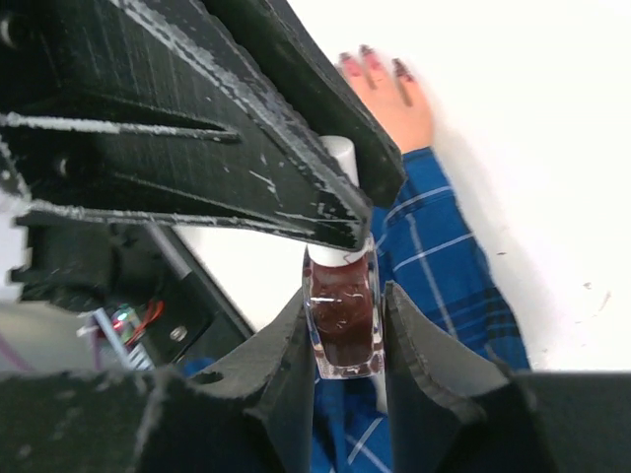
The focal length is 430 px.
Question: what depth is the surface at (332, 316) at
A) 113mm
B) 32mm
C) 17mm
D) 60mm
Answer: A

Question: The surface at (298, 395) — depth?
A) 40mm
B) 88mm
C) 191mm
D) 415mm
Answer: B

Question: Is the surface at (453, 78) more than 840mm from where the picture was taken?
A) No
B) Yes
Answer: A

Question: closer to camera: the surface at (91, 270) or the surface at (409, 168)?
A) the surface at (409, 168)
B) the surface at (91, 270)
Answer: A

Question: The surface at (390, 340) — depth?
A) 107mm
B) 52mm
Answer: A

